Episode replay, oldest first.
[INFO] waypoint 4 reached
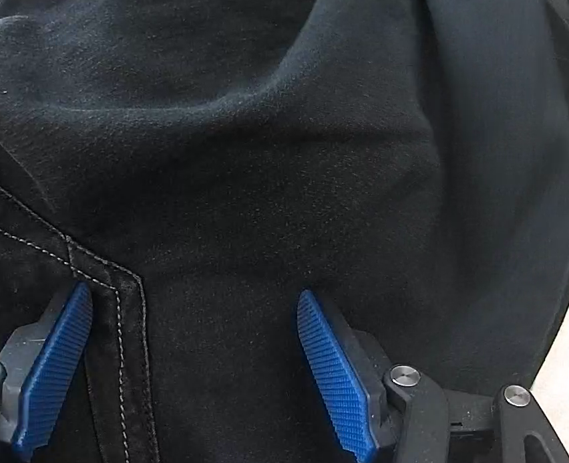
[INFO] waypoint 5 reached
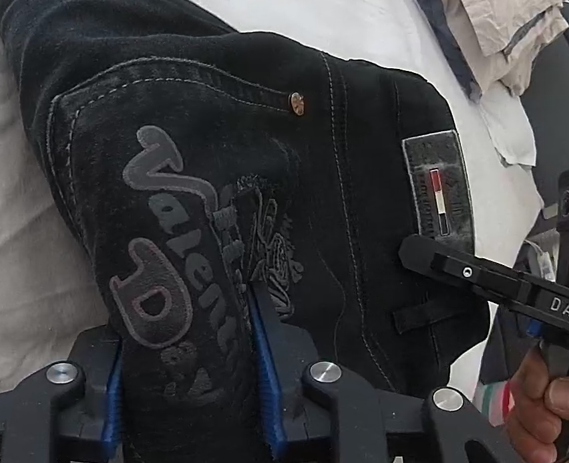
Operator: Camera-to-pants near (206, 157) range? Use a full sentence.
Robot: The camera sees the pants near (206, 157) at a depth of 10.5cm.
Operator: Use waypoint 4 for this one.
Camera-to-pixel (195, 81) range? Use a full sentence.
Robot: Measured from the camera, pixel (195, 81) is 11.9cm away.
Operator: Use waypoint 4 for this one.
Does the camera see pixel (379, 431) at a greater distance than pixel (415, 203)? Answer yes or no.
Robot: No
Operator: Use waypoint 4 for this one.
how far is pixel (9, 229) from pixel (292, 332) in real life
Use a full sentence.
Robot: Pixel (9, 229) lies at a distance from pixel (292, 332) of about 9.0cm.
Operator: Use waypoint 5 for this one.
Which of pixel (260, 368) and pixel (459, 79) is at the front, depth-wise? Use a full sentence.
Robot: From the camera's viewpoint, the closer of pixel (260, 368) and pixel (459, 79) is pixel (260, 368).
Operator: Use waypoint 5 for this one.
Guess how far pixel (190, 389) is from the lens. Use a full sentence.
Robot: The camera sees pixel (190, 389) at a depth of 8.5cm.
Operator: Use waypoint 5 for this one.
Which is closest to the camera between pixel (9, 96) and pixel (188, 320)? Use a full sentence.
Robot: Comparing pixel (9, 96) and pixel (188, 320), the smaller distance from the camera belongs to pixel (188, 320).
